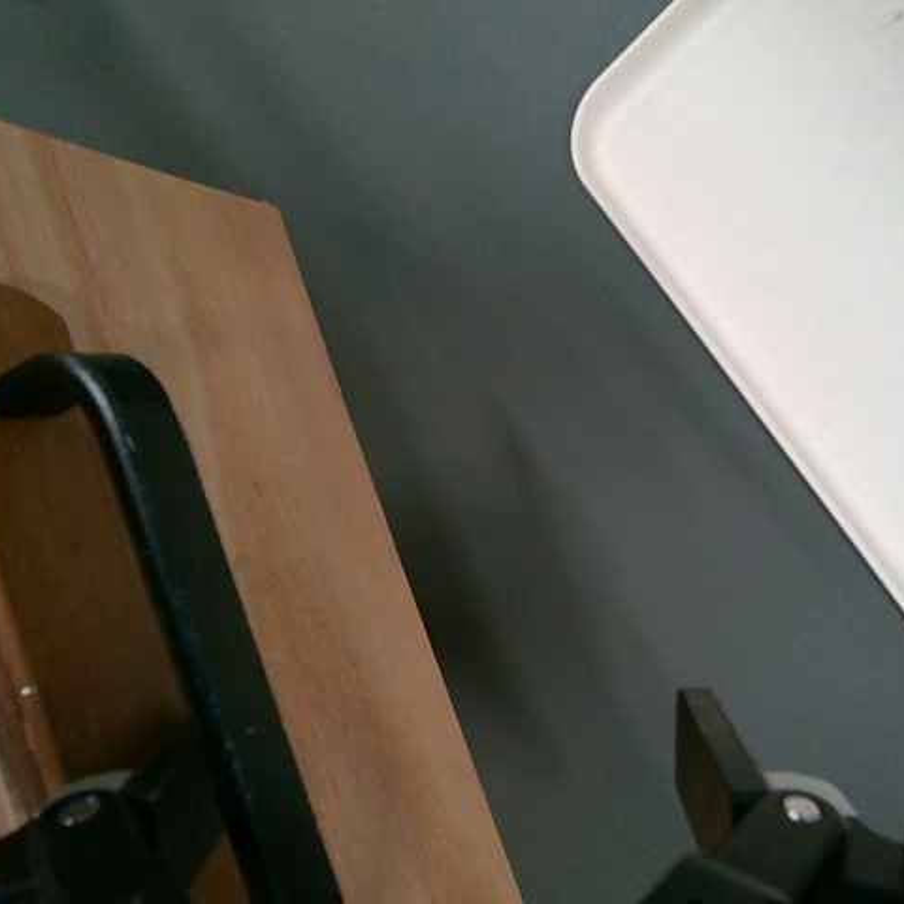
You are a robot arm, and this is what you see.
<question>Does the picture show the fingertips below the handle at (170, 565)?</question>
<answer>Yes.</answer>
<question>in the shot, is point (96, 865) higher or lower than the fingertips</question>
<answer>Lower.</answer>
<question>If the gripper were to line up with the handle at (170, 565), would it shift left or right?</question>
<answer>Left.</answer>
